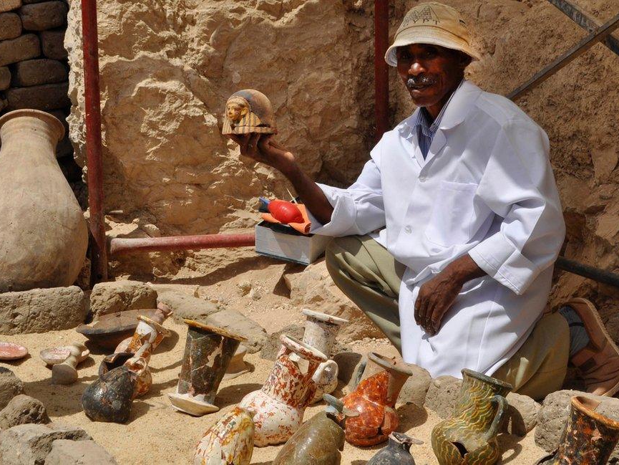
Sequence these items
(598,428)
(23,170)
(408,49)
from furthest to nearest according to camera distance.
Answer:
1. (23,170)
2. (408,49)
3. (598,428)

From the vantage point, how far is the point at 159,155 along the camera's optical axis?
20.6ft

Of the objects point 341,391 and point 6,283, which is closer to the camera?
point 341,391

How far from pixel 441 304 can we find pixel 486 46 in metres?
2.08

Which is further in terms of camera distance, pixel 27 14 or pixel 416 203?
pixel 27 14

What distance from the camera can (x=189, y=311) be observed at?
500 centimetres

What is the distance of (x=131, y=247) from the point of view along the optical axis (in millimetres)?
5993

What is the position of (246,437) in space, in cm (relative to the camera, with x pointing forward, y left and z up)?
(301, 23, -74)

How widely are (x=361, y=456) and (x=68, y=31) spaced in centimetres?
483

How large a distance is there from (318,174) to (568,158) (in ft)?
7.31

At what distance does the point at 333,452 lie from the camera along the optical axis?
289 cm

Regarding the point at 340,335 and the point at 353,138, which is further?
the point at 353,138

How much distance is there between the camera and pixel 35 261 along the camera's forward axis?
5.32 m

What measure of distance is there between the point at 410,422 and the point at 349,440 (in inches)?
12.9

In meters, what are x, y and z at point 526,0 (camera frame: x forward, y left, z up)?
(5.06, -1.31, 1.41)

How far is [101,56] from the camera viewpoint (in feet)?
20.3

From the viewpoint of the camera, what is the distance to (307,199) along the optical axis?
13.8 ft

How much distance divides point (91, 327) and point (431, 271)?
1998mm

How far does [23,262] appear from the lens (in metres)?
5.30

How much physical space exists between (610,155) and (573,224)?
0.41 m

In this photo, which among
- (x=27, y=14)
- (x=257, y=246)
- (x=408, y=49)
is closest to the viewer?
(x=408, y=49)

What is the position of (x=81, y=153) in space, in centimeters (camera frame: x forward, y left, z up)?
(666, 183, 63)

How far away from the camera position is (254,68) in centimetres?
616
